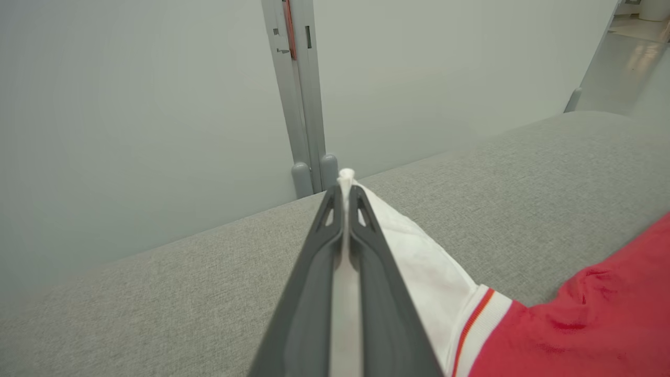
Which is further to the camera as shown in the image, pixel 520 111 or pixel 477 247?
pixel 520 111

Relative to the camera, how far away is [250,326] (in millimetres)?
177

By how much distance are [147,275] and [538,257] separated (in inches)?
13.33

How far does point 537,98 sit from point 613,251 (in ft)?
2.361

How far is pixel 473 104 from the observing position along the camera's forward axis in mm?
662

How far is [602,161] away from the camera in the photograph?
319 millimetres

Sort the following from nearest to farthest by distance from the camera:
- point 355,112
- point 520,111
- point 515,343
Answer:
point 515,343, point 355,112, point 520,111

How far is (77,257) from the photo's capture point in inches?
19.59

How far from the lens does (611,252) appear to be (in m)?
0.205

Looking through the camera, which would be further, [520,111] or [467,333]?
[520,111]

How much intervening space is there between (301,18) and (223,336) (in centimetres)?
44.8

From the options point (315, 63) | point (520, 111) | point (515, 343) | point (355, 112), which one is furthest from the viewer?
point (520, 111)

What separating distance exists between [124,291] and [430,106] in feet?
2.089

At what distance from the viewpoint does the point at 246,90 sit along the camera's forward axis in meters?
0.444

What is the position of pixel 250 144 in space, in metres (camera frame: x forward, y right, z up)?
(0.503, -0.166, 0.072)

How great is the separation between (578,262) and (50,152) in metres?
0.688

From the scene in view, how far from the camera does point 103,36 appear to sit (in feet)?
1.094

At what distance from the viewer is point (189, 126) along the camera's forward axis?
0.442 m

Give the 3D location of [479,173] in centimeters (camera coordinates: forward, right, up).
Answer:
(31.1, 17.8, 0.9)

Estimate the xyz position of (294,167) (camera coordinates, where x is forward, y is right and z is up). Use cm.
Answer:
(57.2, -9.0, 2.9)

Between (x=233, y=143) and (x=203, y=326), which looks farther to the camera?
(x=233, y=143)

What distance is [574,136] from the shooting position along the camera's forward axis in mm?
381

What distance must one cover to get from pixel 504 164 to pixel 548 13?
0.552 meters
